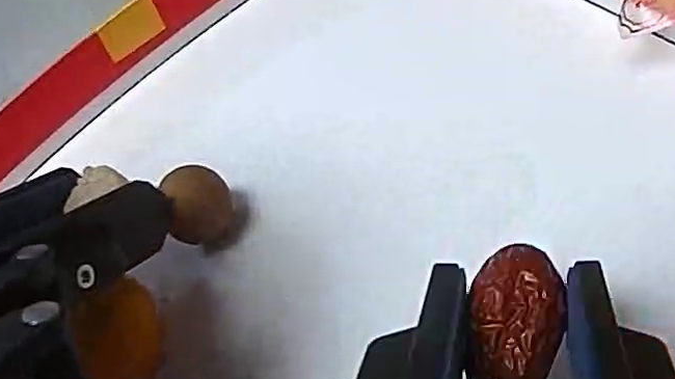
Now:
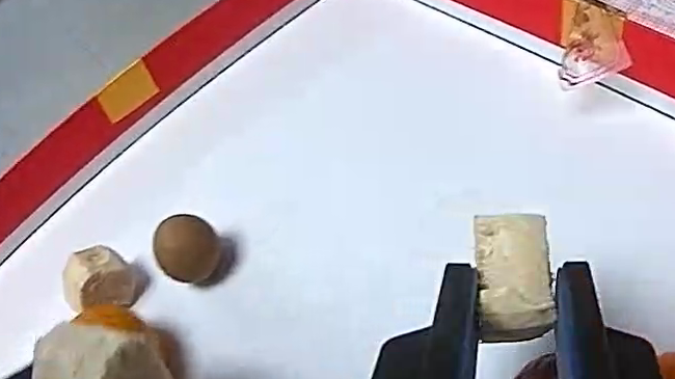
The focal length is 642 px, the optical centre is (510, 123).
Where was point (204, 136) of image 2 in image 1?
[214, 77]
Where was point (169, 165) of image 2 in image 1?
[178, 108]
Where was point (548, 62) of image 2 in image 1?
[600, 9]
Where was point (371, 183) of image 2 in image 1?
[403, 132]
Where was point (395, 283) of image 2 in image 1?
[430, 241]
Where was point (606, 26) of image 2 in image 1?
out of view
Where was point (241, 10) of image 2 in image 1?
out of view
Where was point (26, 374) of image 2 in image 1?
moved
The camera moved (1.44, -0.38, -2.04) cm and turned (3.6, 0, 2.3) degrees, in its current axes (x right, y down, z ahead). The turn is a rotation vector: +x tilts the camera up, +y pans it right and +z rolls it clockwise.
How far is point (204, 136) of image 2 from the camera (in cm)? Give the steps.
In image 1: (214, 77)
Lens distortion: too large to triangulate
Estimated depth ≈ 23.0 cm
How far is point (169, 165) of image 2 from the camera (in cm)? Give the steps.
In image 1: (178, 108)
Lens distortion: too large to triangulate
Estimated depth ≈ 22.1 cm
